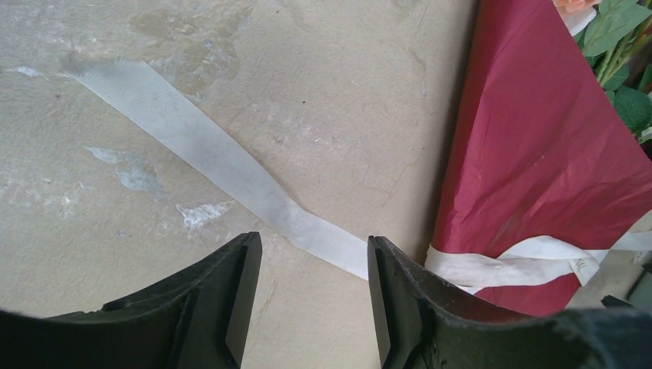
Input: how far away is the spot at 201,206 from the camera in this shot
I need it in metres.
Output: 0.185 meters
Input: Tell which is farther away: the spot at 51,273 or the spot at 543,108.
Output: the spot at 543,108
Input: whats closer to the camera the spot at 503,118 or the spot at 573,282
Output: the spot at 503,118
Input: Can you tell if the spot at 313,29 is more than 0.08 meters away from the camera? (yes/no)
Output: yes
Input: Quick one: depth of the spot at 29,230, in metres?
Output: 0.155 meters
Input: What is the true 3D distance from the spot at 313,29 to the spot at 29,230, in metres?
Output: 0.171 meters
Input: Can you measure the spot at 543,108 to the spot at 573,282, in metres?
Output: 0.220 meters
